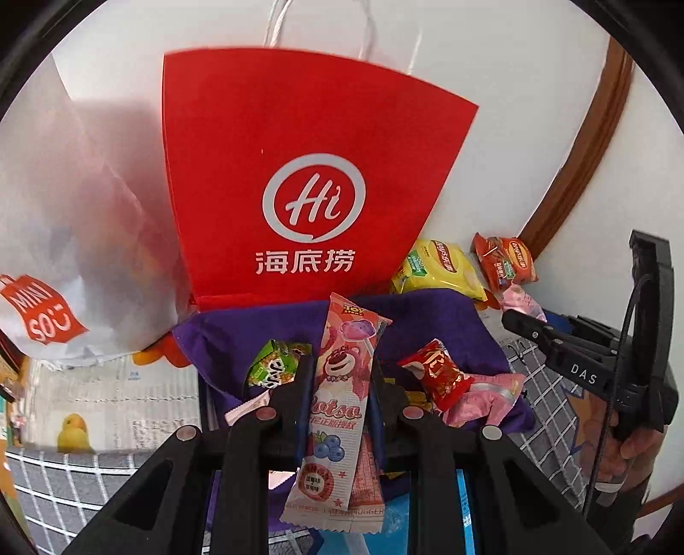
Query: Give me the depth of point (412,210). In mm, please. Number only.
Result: 229
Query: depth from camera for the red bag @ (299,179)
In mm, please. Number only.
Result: 179
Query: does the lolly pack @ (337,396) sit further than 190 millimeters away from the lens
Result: No.
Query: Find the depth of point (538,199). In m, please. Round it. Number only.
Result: 0.44
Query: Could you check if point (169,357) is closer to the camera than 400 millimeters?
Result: Yes.
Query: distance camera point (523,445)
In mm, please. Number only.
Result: 235
